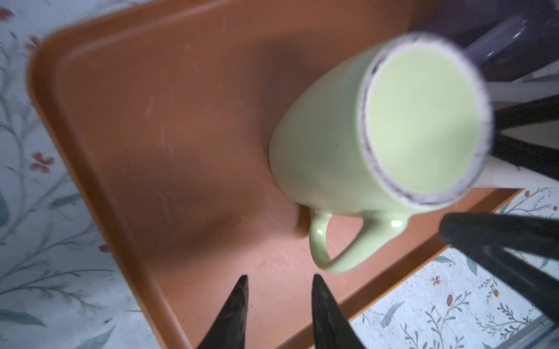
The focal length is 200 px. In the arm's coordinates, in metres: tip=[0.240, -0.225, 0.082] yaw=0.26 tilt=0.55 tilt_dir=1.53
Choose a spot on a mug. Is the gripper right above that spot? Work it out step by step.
Mug: pixel (381, 142)
Going straight down, the gripper lands at: (262, 247)
Error right in the picture: about 0.028 m
Error up in the picture: about 0.059 m
Picture right, in the arm's axes = (cos(yaw), sin(yaw)) = (cos(0.26), sin(0.26)) = (0.966, 0.257)
Picture up, in the arm's axes = (-sin(yaw), cos(yaw)) = (-0.257, 0.966)
Move = error right * picture right + error up * picture up = 0.028 * (0.966, 0.257) + 0.059 * (-0.257, 0.966) = (0.012, 0.064) m
New position = tip + move = (0.240, -0.225) + (0.012, 0.064) = (0.252, -0.161) m
Length of the move = sqrt(0.012^2 + 0.064^2) = 0.065 m
Lined up (within 0.02 m)? 0.065 >= 0.02, so no
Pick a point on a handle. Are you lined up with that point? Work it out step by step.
Handle: pixel (383, 224)
Going straight down, the gripper lands at: (262, 247)
Error right in the picture: about 0.038 m
Error up in the picture: about 0.031 m
Picture right, in the arm's axes = (cos(yaw), sin(yaw)) = (cos(0.26), sin(0.26)) = (0.966, 0.257)
Picture up, in the arm's axes = (-sin(yaw), cos(yaw)) = (-0.257, 0.966)
Move = error right * picture right + error up * picture up = 0.038 * (0.966, 0.257) + 0.031 * (-0.257, 0.966) = (0.029, 0.040) m
New position = tip + move = (0.240, -0.225) + (0.029, 0.040) = (0.269, -0.185) m
Length of the move = sqrt(0.029^2 + 0.040^2) = 0.049 m
Lined up (within 0.02 m)? 0.049 >= 0.02, so no
